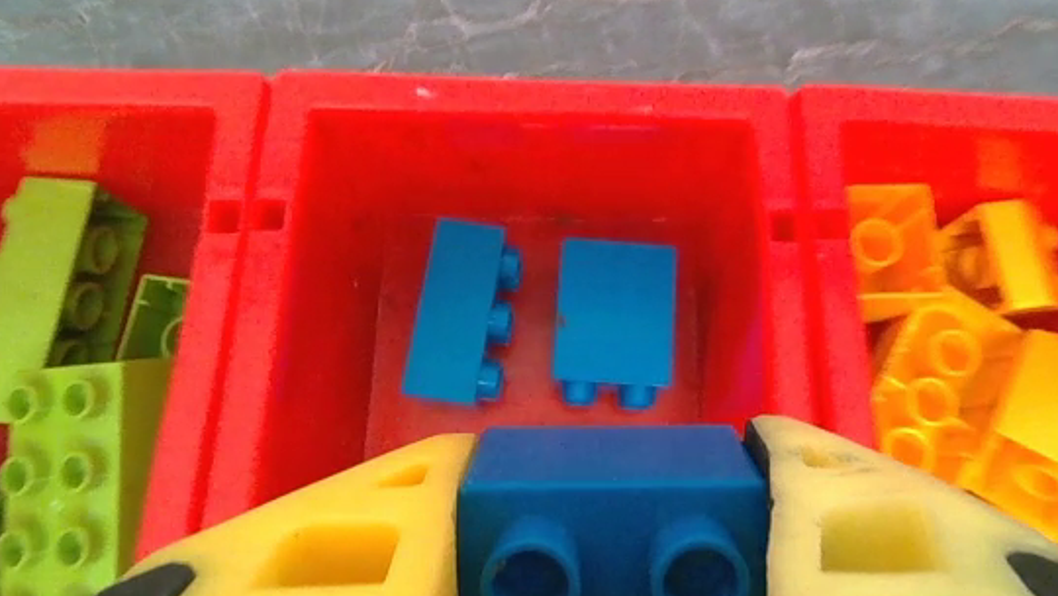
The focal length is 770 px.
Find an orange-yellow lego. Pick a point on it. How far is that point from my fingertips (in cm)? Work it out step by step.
Where the fingertips would meet: at (621, 469), depth: about 9.4 cm
Orange-yellow lego: at (1002, 261), depth: about 21.7 cm
Ahead = object depth - fingertip depth = 21.7 - 9.4 = 12.3 cm
Right of the fingertips: about 11.0 cm
Down from the fingertips: about -1.3 cm
Total distance = sqrt(ahead^2 + right^2 + down^2) = sqrt(12.3^2 + 11.0^2 + (-1.3)^2) = 16.6 cm
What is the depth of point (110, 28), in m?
0.261
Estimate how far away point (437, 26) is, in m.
0.269
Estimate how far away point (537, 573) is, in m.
0.075
